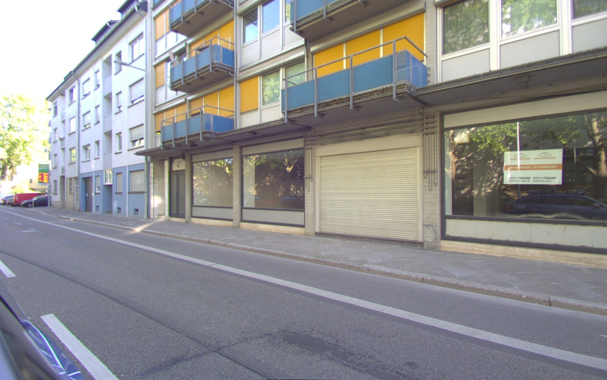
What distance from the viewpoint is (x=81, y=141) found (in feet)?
93.8

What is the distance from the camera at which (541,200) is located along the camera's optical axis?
17.6 meters

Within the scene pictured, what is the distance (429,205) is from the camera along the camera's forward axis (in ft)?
26.0

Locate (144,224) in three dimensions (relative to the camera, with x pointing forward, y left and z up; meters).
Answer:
(16.18, 7.90, -1.80)

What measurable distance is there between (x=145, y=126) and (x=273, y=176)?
804cm

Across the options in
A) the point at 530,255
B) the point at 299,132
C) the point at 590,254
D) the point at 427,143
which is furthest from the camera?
the point at 299,132

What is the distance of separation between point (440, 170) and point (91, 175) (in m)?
28.3

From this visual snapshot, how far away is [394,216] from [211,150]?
9.17 metres

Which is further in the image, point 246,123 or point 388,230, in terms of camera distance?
point 246,123

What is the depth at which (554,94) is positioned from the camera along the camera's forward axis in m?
6.39

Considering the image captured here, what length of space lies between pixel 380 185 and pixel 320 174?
220cm

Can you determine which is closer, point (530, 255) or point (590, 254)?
point (590, 254)

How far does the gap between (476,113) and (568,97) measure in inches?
63.7

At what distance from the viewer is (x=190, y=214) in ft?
51.8

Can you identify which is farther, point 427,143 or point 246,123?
point 246,123

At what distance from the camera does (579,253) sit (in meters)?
6.10

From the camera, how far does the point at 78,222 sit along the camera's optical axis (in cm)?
2061

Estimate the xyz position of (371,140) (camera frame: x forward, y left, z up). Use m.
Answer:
(9.10, -2.11, 1.36)

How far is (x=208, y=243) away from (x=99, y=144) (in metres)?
21.6

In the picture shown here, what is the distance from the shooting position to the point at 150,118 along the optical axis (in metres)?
18.7

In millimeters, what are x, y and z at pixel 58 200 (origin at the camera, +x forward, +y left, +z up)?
(34315, 26156, -1218)

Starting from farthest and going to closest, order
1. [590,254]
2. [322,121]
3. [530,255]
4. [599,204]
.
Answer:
[599,204]
[322,121]
[530,255]
[590,254]

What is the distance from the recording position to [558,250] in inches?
249
